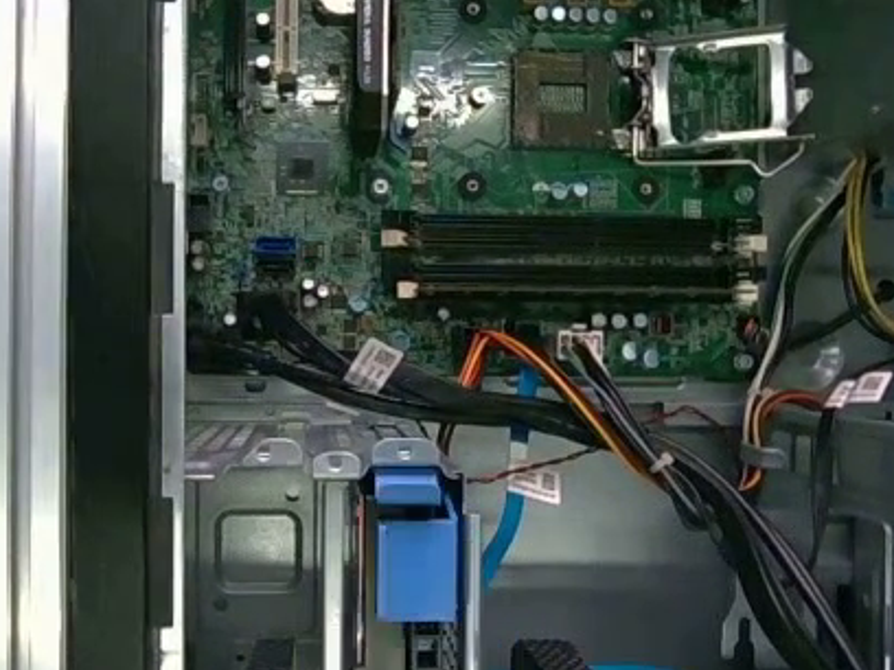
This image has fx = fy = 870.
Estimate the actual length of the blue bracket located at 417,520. 4.0 cm, roughly.
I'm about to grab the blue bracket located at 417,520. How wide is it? I'd say 2.1 cm.
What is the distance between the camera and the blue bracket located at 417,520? Close to 22.6 cm.
